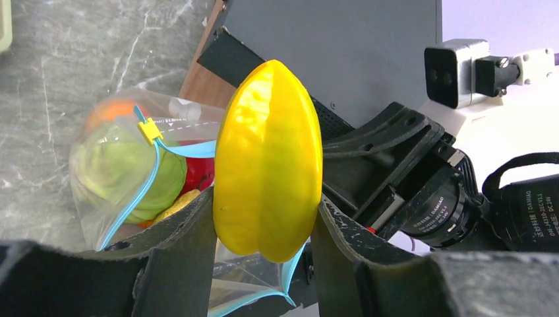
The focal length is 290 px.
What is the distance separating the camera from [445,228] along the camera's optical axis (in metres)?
0.205

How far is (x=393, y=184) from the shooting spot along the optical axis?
0.629 ft

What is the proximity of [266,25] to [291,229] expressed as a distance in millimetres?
140

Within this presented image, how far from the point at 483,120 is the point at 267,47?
0.504ft

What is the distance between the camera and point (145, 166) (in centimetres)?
19.9

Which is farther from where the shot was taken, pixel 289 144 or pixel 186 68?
pixel 186 68

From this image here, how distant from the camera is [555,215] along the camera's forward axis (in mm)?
167

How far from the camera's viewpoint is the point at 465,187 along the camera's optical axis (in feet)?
0.660

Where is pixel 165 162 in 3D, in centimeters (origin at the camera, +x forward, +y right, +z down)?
(25.1, -10.0, 0.2)

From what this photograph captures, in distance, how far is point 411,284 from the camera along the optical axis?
0.041 metres

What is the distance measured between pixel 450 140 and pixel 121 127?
21.9 centimetres

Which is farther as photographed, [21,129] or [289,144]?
[21,129]

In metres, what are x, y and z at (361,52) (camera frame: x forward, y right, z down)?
(0.261, 0.077, -0.099)

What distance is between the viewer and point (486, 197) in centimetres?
20.7

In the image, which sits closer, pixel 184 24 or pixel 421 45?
pixel 421 45

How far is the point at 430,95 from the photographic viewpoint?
21.7 cm

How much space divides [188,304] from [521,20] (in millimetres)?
944
